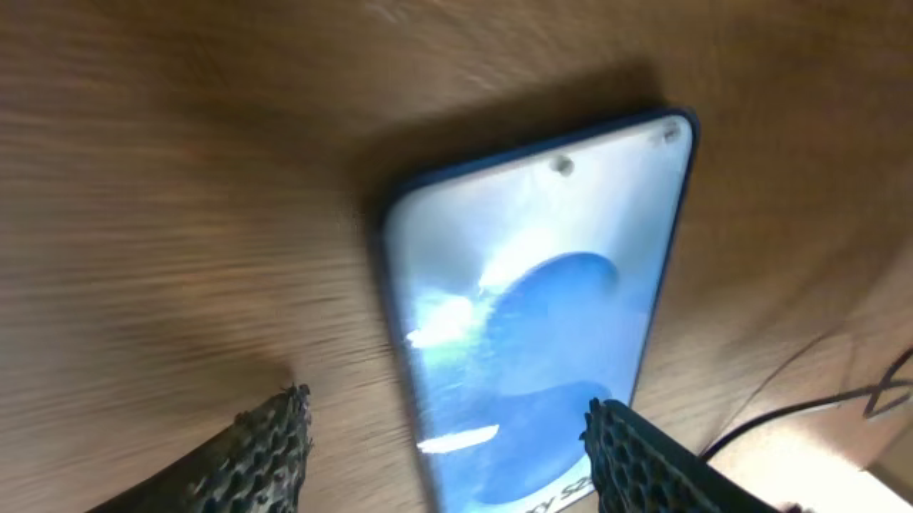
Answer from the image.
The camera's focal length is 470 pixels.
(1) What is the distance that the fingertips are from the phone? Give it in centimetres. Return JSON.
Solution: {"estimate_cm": 4}
